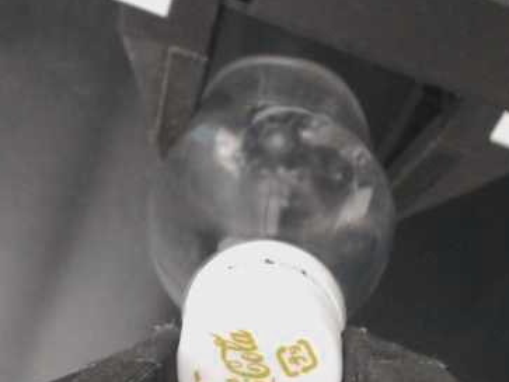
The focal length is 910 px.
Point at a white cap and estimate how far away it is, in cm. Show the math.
Position in the image: (261, 343)
Edge pixels: (179, 338), (341, 346)
Apparent size = √((341 - 179)² + (346 - 338)²) = 162 px
True size ≈ 2.7 cm
Depth = focal length × true size / apparent size = 910 × 2.7 / 162 = 15.2 cm
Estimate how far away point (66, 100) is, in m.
0.341
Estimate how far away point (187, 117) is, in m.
0.265
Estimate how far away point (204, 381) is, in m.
0.155
